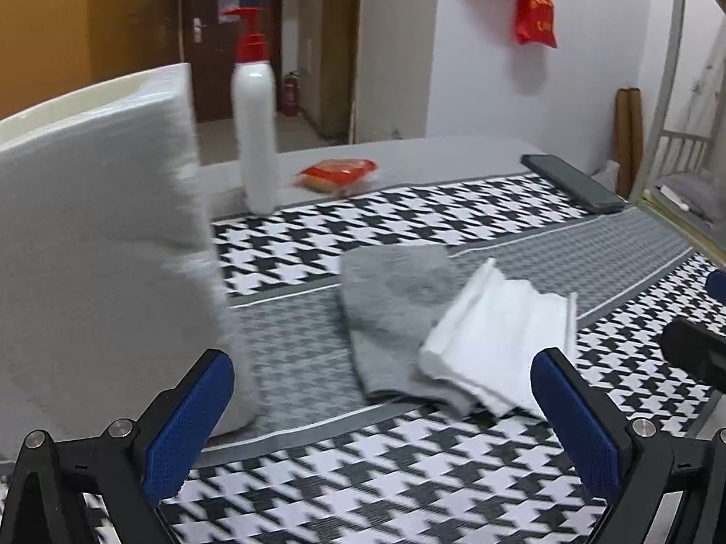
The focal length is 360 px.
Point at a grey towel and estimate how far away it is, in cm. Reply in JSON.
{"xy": [396, 307], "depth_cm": 21.8}
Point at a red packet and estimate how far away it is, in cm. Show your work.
Position in the image: (338, 176)
Opposite edges: (298, 177), (368, 177)
Span in the image = 368 - 298 = 70 px
True span ≈ 7.8 cm
Depth = focal length * true span / span in the image = 360 * 7.8 / 70 = 40.1 cm
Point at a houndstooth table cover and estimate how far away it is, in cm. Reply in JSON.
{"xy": [379, 500], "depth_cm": 13.6}
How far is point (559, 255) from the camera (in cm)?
30.7
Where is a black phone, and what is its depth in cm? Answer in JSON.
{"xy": [572, 182], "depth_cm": 42.5}
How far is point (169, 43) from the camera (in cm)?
222.8
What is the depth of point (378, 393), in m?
0.182
